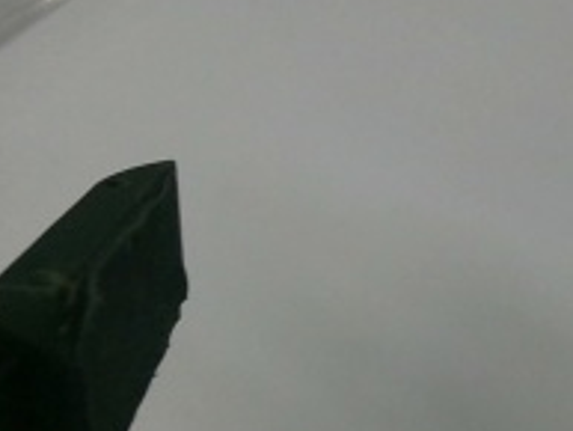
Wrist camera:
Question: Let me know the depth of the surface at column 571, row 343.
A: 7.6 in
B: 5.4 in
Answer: A

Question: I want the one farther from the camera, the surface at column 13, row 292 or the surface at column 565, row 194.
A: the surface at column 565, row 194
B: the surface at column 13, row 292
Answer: A

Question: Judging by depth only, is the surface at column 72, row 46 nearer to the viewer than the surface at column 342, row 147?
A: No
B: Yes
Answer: A

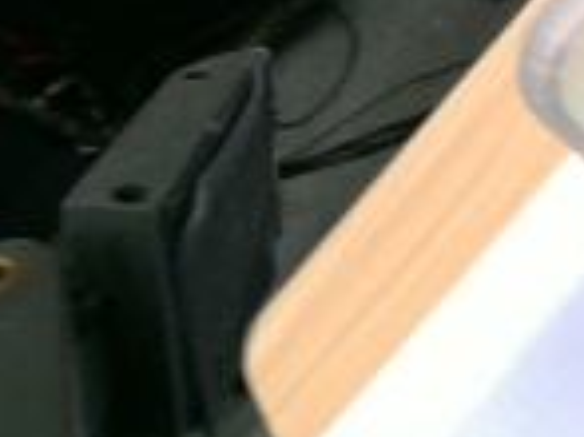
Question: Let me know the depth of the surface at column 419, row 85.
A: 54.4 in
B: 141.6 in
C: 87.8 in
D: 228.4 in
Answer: A

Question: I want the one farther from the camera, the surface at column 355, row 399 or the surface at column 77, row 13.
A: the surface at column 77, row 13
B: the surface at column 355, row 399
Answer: A

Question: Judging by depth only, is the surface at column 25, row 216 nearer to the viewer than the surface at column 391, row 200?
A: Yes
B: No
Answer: B

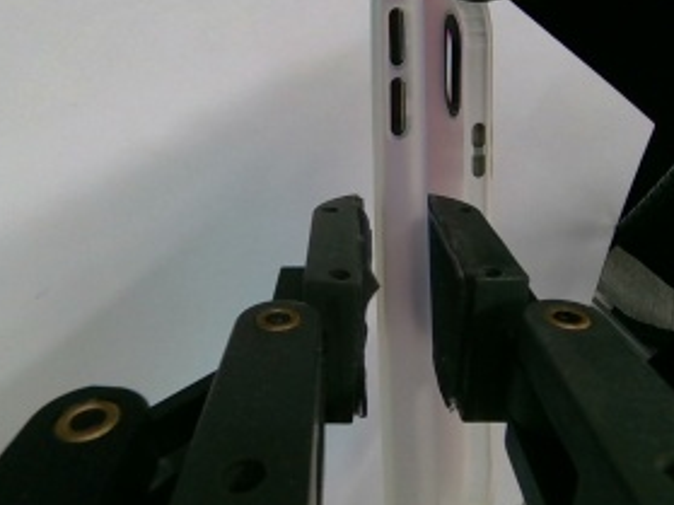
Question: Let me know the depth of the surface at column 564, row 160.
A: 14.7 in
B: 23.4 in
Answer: A

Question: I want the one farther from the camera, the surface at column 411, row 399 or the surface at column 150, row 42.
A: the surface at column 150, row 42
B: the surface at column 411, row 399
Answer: A

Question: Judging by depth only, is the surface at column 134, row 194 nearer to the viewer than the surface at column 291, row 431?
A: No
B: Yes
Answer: A

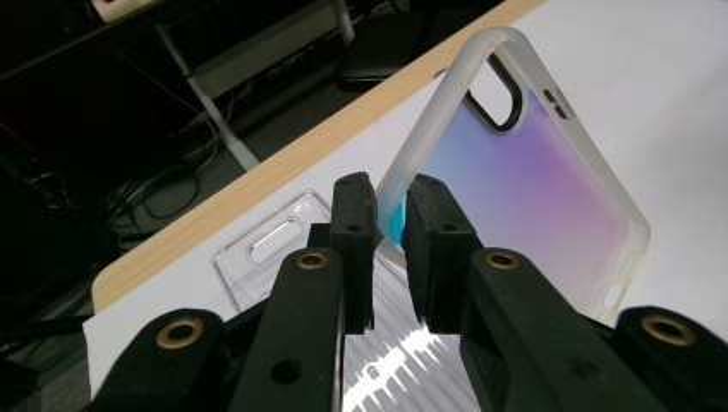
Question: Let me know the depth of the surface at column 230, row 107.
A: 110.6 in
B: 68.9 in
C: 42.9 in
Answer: B

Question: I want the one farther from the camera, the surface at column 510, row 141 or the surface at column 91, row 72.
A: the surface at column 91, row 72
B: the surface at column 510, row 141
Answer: A

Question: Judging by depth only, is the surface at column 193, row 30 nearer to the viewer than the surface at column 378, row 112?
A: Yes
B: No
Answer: B

